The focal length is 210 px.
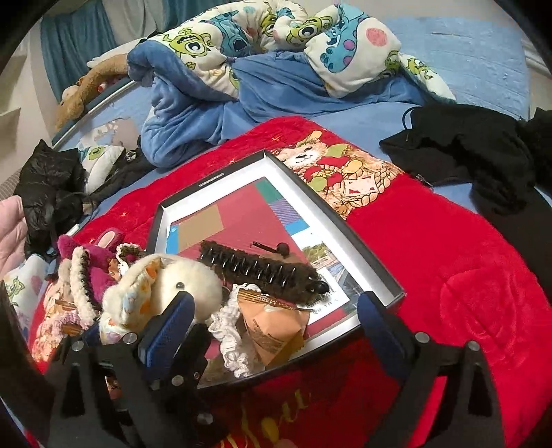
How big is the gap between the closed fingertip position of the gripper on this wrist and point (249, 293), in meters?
0.03

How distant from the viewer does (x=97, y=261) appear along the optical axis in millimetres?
237

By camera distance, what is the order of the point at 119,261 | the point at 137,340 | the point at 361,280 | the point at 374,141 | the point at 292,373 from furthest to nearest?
the point at 374,141 → the point at 119,261 → the point at 361,280 → the point at 292,373 → the point at 137,340

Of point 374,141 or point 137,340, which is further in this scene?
point 374,141

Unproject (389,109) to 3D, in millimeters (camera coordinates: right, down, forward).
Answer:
(356, -387, 509)

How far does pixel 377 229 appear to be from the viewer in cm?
20.2

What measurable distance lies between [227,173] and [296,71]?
0.56m

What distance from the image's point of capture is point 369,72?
510 millimetres

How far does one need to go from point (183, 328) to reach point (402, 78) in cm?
94.5

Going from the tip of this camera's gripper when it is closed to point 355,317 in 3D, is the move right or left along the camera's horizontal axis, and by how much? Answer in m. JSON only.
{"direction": "right", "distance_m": 0.059}

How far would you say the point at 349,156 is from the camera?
312 mm

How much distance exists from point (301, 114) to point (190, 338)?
69.5 cm

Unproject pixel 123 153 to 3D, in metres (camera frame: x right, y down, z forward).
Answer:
(-0.874, -0.463, 0.934)

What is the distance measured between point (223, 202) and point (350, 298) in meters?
0.24

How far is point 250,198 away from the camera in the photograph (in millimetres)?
307

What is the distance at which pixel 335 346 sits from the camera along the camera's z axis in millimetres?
122

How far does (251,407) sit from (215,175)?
0.34 metres

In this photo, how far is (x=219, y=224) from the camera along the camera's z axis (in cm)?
28.6

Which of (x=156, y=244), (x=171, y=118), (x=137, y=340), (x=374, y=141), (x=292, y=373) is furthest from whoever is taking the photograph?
(x=171, y=118)

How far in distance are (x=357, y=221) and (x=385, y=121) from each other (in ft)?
1.31

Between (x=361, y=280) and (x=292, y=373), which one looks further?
(x=361, y=280)

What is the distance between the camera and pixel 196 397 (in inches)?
3.10

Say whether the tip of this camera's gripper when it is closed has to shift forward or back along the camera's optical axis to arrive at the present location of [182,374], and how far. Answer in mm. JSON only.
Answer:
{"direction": "back", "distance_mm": 43}

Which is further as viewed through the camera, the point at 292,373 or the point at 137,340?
the point at 292,373

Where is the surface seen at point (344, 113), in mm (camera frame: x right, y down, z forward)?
(214, -371, 556)

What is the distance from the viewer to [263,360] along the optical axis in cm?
11.3

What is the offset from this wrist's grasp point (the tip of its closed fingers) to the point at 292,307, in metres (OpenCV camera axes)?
(0.010, 0.012, 0.005)
